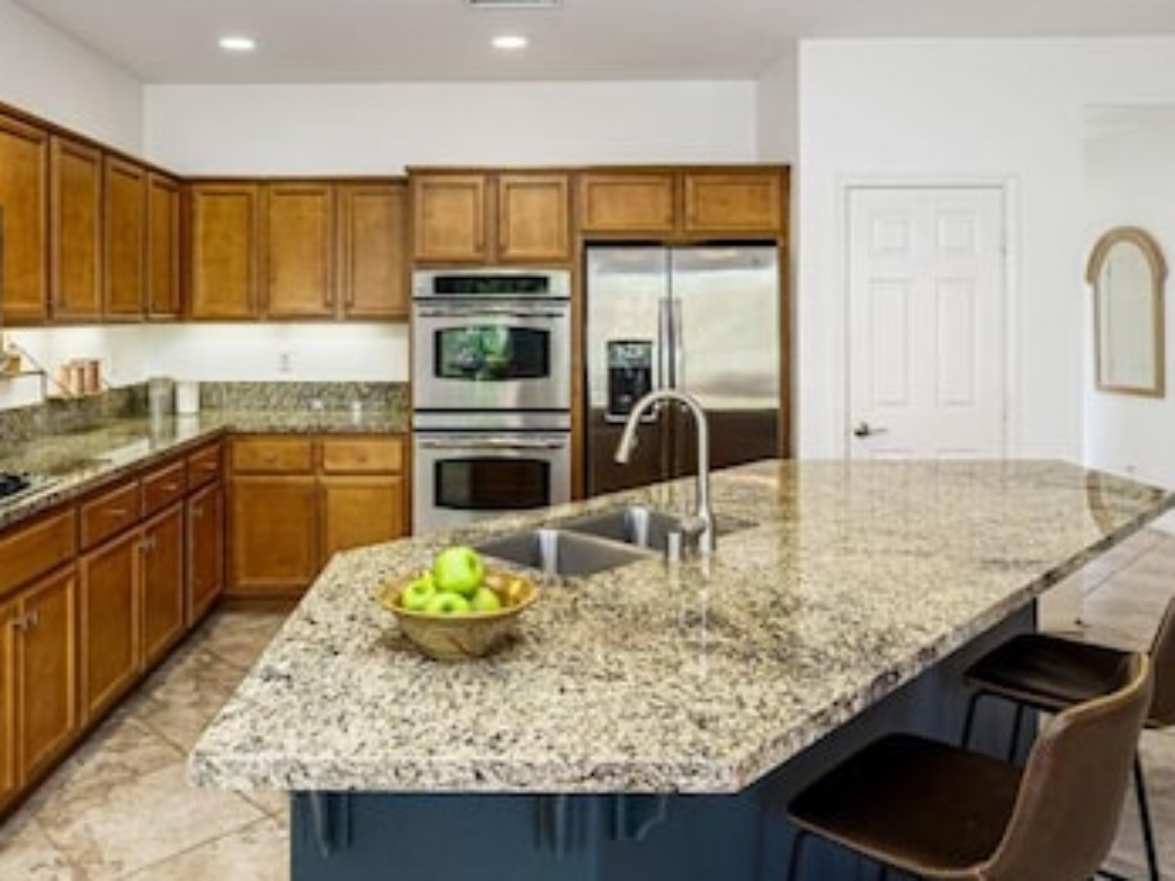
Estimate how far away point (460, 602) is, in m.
1.506
